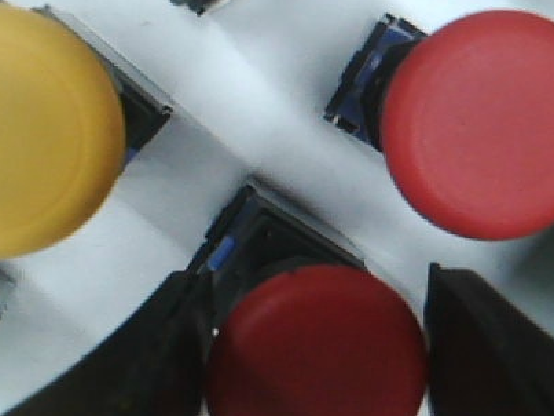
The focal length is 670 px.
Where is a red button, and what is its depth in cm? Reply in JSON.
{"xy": [318, 371], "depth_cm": 11.1}
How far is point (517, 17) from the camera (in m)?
0.11
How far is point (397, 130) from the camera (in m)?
0.11
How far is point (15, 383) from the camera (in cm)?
18.3
